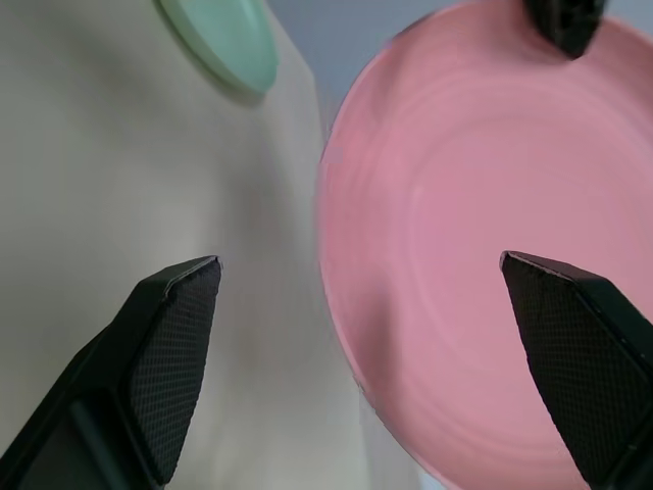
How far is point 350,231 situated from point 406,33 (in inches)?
3.07

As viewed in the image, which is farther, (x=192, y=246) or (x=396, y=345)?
(x=192, y=246)

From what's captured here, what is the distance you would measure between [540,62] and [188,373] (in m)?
0.186

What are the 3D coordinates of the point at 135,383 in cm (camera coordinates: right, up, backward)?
(-2.8, -2.1, -5.9)

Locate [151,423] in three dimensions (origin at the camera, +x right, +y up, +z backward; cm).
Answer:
(-2.7, -2.9, -6.4)

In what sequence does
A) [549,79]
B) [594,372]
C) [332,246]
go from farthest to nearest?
1. [549,79]
2. [332,246]
3. [594,372]

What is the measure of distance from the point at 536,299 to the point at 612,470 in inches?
1.31

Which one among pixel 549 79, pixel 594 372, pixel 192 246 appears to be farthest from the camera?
pixel 192 246

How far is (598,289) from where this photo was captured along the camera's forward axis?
71 mm

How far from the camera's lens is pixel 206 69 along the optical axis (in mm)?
336

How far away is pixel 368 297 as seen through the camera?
133 millimetres

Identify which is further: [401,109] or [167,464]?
[401,109]

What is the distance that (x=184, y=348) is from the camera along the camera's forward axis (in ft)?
0.254

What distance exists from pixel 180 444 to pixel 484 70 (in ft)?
0.568

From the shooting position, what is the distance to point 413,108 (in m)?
0.157

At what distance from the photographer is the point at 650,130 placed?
0.180m

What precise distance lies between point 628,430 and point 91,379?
3.17 inches

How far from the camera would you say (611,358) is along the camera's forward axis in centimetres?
6.4

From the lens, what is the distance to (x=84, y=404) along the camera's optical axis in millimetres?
55

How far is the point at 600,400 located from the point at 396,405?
6.5 cm

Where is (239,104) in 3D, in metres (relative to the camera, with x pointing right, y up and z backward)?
(-0.075, 0.129, -0.370)

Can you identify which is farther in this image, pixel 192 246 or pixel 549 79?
pixel 192 246

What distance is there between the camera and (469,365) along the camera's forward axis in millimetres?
141
